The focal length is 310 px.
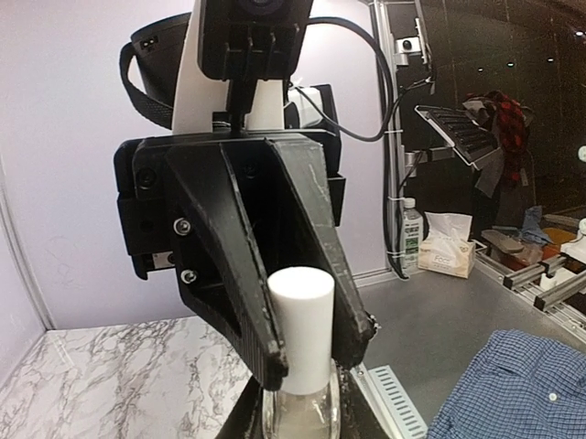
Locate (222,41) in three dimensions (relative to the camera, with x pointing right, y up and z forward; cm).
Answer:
(-2.5, 5.9, 8.6)

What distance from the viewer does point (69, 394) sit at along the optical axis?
16.78 inches

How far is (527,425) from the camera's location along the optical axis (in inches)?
10.94

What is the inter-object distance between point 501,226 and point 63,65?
1.771 metres

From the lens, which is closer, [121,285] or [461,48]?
[121,285]

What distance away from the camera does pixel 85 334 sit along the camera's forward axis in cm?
62.6

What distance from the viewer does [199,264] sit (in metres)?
0.115

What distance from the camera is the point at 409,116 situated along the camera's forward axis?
676 mm

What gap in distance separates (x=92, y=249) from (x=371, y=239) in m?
0.715

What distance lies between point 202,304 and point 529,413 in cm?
46.8

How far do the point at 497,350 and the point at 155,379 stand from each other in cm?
62.0

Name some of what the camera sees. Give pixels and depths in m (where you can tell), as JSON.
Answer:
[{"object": "small glass bottle", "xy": [301, 410]}, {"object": "tissue box", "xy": [448, 251], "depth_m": 0.718}]

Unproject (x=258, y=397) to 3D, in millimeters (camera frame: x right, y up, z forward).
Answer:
(-10, -43, 69)

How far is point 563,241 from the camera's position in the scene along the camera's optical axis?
1.100 metres

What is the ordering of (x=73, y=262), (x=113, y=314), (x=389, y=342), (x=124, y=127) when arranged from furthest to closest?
1. (x=113, y=314)
2. (x=73, y=262)
3. (x=124, y=127)
4. (x=389, y=342)

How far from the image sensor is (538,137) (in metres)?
2.248

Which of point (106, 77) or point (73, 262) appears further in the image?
point (73, 262)

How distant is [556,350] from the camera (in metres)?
0.368
